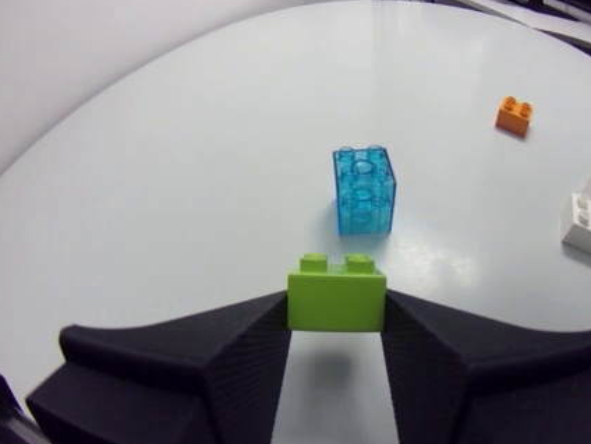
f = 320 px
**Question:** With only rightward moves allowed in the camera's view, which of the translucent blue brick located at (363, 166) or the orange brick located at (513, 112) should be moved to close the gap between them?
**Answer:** the translucent blue brick

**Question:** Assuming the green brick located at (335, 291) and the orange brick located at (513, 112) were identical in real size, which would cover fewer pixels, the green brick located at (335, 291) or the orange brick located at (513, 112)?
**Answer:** the orange brick

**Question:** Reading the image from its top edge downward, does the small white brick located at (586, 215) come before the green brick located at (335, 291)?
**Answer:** yes

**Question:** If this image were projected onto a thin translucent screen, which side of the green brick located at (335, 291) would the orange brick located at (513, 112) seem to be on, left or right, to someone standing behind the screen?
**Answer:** left

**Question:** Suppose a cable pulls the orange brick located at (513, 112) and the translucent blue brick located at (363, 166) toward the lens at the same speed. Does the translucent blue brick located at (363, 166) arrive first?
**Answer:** yes

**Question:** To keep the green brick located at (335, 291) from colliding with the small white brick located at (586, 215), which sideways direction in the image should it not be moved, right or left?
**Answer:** right

